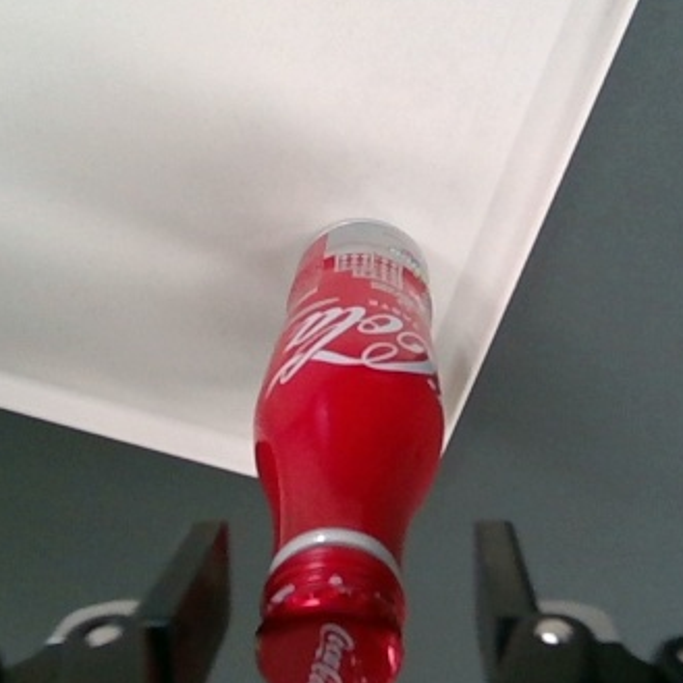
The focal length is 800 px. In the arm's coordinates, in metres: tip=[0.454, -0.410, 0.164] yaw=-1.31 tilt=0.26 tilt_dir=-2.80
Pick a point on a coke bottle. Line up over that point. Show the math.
Coke bottle: at (345, 451)
Going straight down, the gripper lands at: (339, 560)
Offset right in the picture ≈ 0.002 m
Offset up in the picture ≈ 0.010 m
Picture right, in the arm's axes = (cos(yaw), sin(yaw)) = (cos(-1.31), sin(-1.31)) = (0.258, -0.966)
Picture up, in the arm's axes = (-sin(yaw), cos(yaw)) = (0.966, 0.258)
Move = offset right × picture right + offset up × picture up = 0.002 × (0.258, -0.966) + 0.010 × (0.966, 0.258) = (0.010, 0.001) m
Goal = tip + move = (0.454, -0.410) + (0.010, 0.001) = (0.464, -0.409) m
Length of the move = √(0.010² + 0.001²) = 0.010 m
Lined up before moving (within 0.02 m)? 0.010 < 0.02, so yes
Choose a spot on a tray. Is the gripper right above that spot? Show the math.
Tray: at (28, 98)
Going straight down, the gripper lands at: (339, 560)
Offset right in the picture ≈ -0.111 m
Offset up in the picture ≈ 0.067 m
Picture right, in the arm's axes = (cos(yaw), sin(yaw)) = (cos(-1.31), sin(-1.31)) = (0.258, -0.966)
Picture up, in the arm's axes = (-sin(yaw), cos(yaw)) = (0.966, 0.258)
Move = offset right × picture right + offset up × picture up = -0.111 × (0.258, -0.966) + 0.067 × (0.966, 0.258) = (0.036, 0.125) m
Goal = tip + move = (0.454, -0.410) + (0.036, 0.125) = (0.490, -0.285) m
Length of the move = √(0.036² + 0.125²) = 0.130 m
Lined up (within 0.02 m)? 0.130 ≥ 0.02, so no
